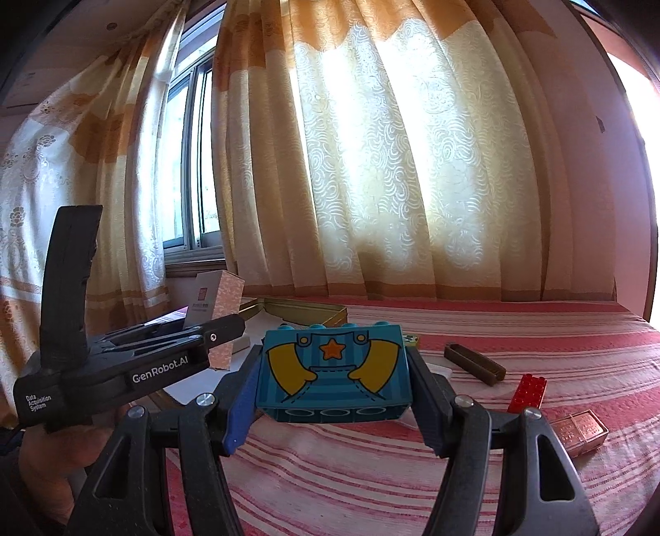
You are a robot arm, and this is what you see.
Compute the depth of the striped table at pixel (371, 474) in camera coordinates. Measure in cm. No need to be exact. 15
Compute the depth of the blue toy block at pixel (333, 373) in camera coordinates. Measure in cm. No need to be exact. 10
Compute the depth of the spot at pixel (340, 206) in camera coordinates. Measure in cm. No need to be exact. 54
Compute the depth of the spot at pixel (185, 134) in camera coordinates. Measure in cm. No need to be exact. 83
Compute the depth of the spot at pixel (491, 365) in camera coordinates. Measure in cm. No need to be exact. 24
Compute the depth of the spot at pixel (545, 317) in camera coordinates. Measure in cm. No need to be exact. 35
